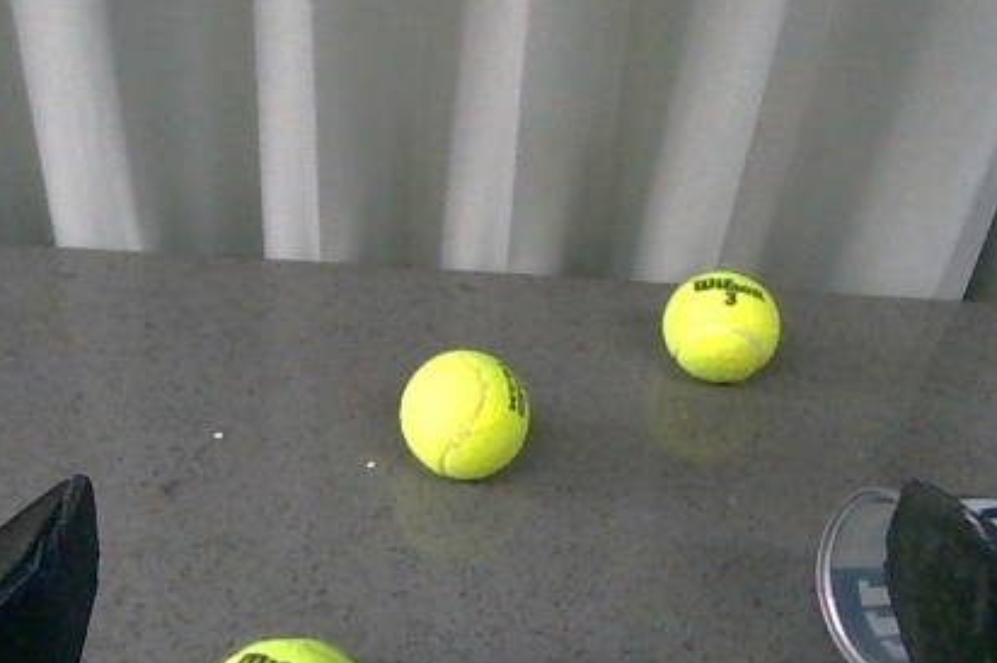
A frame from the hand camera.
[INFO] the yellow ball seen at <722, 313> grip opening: 0.068 meters
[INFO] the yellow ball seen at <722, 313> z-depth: 0.575 meters
